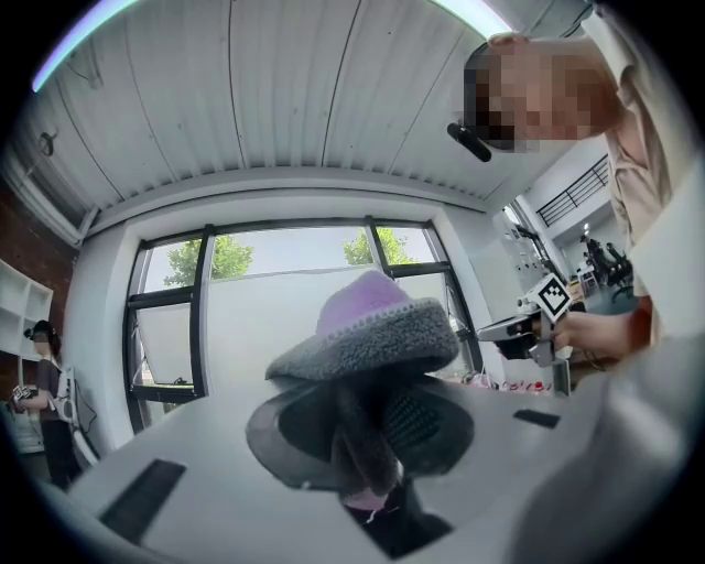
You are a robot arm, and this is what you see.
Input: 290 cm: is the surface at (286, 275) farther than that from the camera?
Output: No.
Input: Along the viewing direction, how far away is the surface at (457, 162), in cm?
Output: 153.3
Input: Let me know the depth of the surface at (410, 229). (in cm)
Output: 208.0
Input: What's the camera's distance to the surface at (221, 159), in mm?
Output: 1012
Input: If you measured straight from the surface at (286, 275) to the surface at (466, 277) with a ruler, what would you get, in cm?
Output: 187.6
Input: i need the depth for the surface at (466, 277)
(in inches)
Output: 65.2
